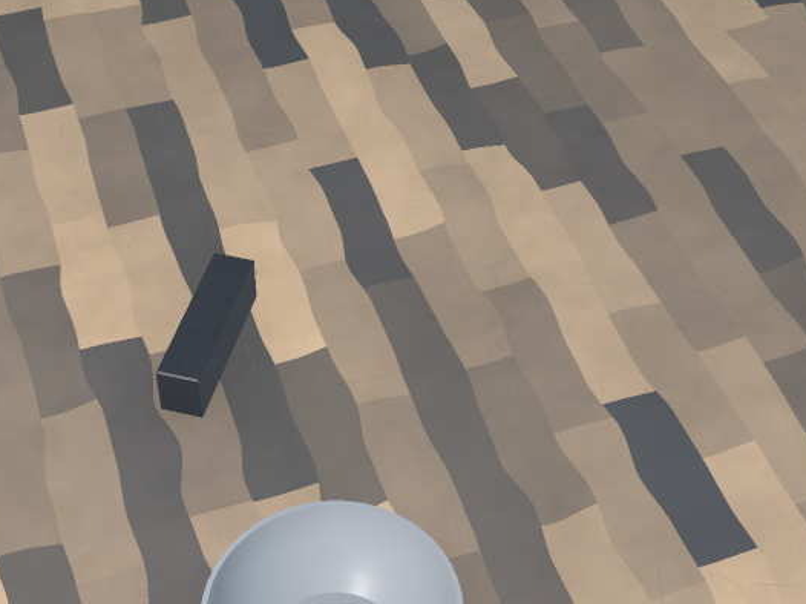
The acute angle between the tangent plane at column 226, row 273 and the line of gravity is 90 degrees.
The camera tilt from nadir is 42 degrees.
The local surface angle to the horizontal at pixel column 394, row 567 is 55 degrees.
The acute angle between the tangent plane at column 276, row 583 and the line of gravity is 40 degrees.
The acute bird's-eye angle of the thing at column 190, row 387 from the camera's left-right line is 76 degrees.
